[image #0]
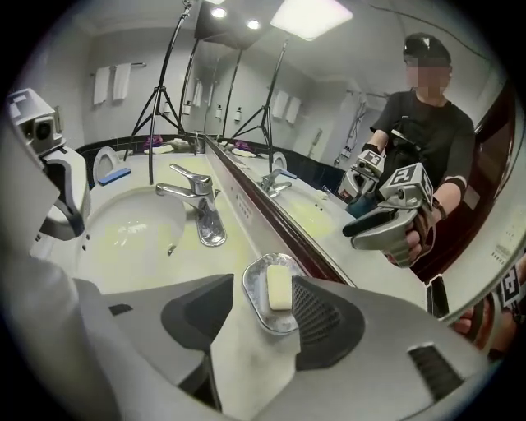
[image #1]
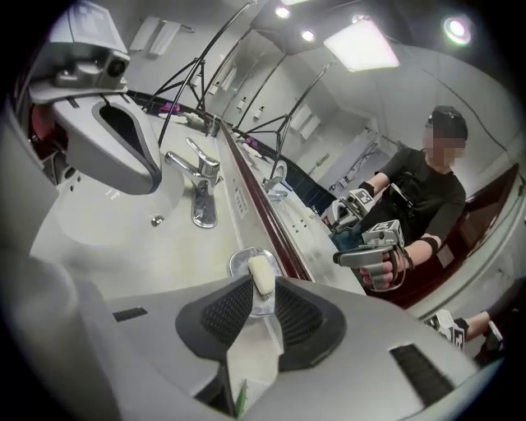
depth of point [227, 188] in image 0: 17 inches
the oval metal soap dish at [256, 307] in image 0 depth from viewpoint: 5 inches
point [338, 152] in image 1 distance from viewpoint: 60 inches
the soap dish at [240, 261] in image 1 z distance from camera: 7 inches
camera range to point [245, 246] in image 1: 12 inches
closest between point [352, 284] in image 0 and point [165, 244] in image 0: Point [352, 284] in image 0
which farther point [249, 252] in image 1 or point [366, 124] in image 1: Point [366, 124] in image 1
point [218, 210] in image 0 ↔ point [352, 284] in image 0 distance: 15 inches
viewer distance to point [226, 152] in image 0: 19 inches
